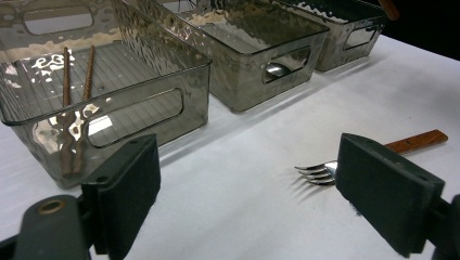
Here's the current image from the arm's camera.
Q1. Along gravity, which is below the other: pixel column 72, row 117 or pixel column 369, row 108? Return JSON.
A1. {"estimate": "pixel column 369, row 108"}

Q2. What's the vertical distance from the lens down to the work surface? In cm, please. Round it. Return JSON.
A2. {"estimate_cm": 18}

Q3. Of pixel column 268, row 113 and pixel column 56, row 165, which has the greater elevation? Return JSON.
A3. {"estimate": "pixel column 56, row 165"}

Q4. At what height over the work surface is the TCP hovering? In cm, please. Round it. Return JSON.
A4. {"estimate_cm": 10}

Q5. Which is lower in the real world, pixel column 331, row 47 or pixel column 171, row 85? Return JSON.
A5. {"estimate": "pixel column 331, row 47"}

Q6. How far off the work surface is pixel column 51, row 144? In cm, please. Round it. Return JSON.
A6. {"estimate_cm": 5}

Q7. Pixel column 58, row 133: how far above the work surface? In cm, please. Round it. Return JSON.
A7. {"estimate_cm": 6}

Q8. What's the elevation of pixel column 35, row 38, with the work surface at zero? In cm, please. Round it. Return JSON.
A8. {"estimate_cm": 3}

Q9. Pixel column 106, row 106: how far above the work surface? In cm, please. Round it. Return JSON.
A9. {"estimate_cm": 7}

